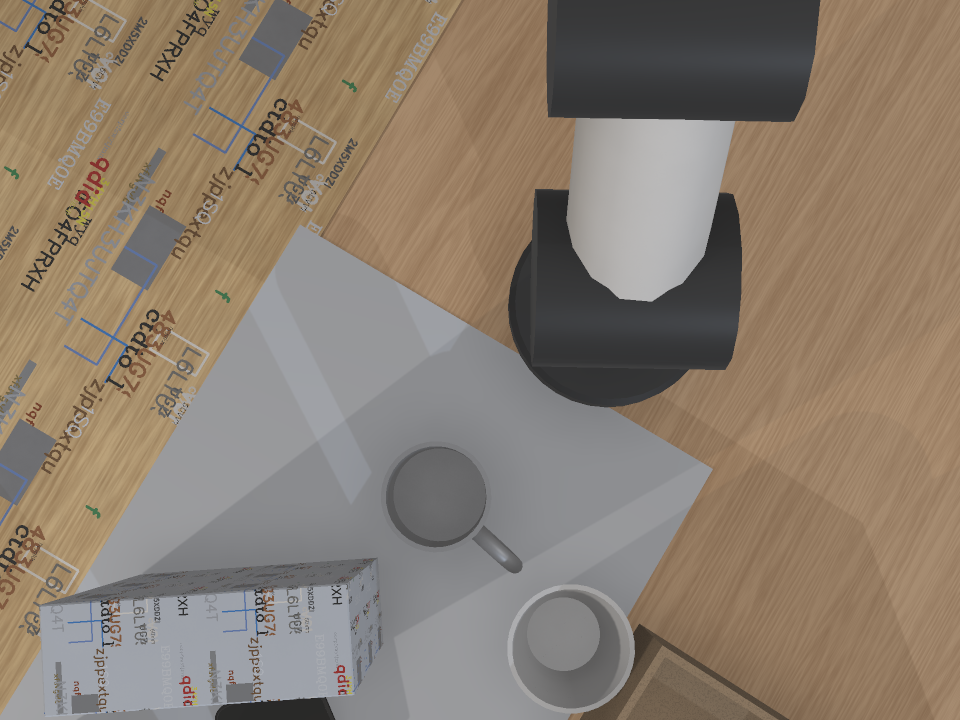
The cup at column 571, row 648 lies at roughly 0.94 m from the camera.
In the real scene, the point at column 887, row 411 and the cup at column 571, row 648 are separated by 0.26 m, point to point.
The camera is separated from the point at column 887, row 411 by 0.96 m.
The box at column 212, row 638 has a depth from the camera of 0.73 m.
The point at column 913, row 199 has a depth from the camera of 0.97 m.
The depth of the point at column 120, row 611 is 0.73 m.
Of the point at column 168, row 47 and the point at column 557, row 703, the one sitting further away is the point at column 168, row 47.
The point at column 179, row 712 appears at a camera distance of 0.94 m.
